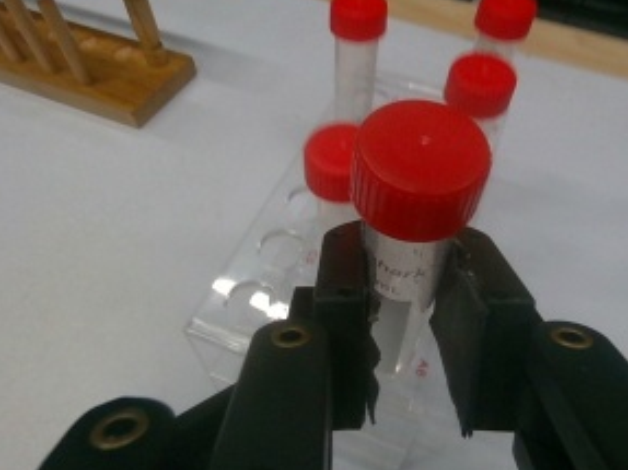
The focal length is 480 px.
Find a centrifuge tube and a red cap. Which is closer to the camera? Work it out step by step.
Centrifuge tube: at (506, 12), depth ≈ 16.9 cm
Red cap: at (423, 156), depth ≈ 5.7 cm
Compare the depths: 5.7 < 16.9
Closer to the camera: red cap
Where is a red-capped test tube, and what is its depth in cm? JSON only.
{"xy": [357, 3], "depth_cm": 16.7}
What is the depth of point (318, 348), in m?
0.067
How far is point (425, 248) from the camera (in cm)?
7.5
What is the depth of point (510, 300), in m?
0.072
